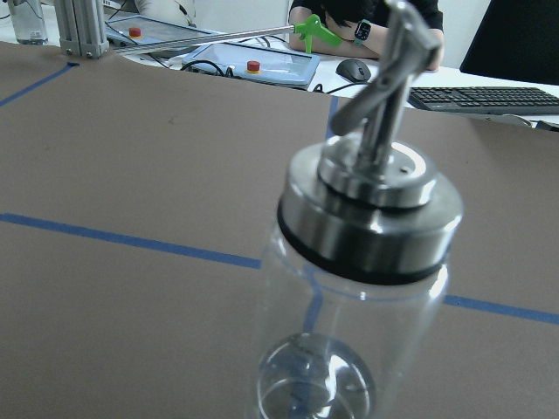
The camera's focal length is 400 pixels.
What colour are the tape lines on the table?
The tape lines on the table are blue.
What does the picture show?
A clear bottle with a metal top stands close to the camera on a brown table marked with blue lines, with a keyboard, a mouse, blue trays and part of a person behind it.
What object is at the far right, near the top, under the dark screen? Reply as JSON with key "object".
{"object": "keyboard"}
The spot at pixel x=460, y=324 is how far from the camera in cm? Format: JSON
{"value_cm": 29.3}
